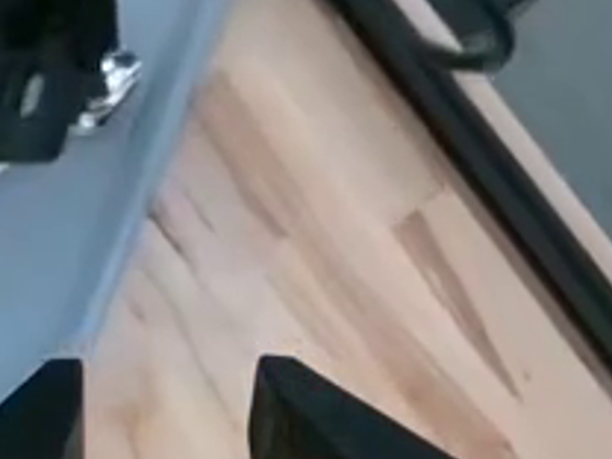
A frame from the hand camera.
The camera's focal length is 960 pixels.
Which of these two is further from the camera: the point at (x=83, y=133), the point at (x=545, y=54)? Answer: the point at (x=545, y=54)
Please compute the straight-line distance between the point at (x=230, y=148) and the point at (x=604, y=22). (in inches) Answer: 50.6 inches
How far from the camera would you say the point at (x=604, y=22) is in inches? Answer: 65.2 inches
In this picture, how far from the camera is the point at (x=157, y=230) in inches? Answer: 19.0 inches
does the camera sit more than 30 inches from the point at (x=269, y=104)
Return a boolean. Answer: false
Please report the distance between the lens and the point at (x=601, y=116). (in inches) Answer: 63.3 inches
